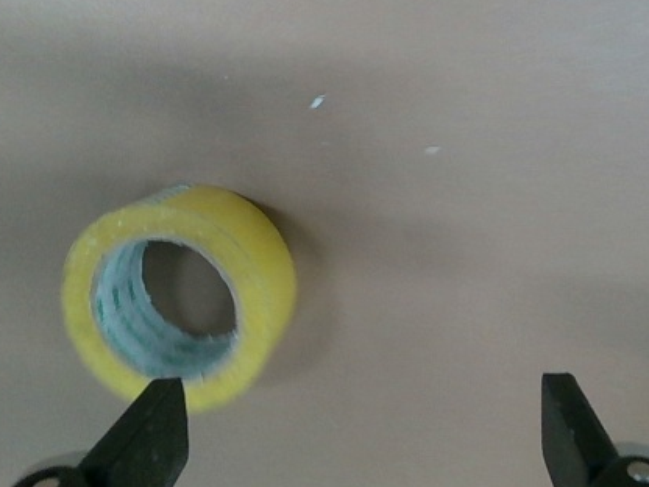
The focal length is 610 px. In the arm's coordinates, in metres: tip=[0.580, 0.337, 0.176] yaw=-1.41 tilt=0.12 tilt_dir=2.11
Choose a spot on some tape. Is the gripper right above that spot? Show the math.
Tape: pixel (125, 342)
Spot straight below the gripper: (417, 227)
Error right in the image ≈ -0.152 m
Error up in the image ≈ -0.056 m
Image right, in the arm's axes = (cos(yaw), sin(yaw)) = (cos(-1.41), sin(-1.41)) = (0.160, -0.987)
Image up, in the arm's axes = (-sin(yaw), cos(yaw)) = (0.987, 0.160)
Move = error right × image right + error up × image up = -0.152 × (0.160, -0.987) + (-0.056) × (0.987, 0.160) = (-0.080, 0.141) m
New position = tip + move = (0.580, 0.337) + (-0.080, 0.141) = (0.500, 0.478) m
Length of the move = √((-0.080)² + 0.141²) = 0.162 m
Lined up (within 0.02 m)? 0.162 ≥ 0.02, so no
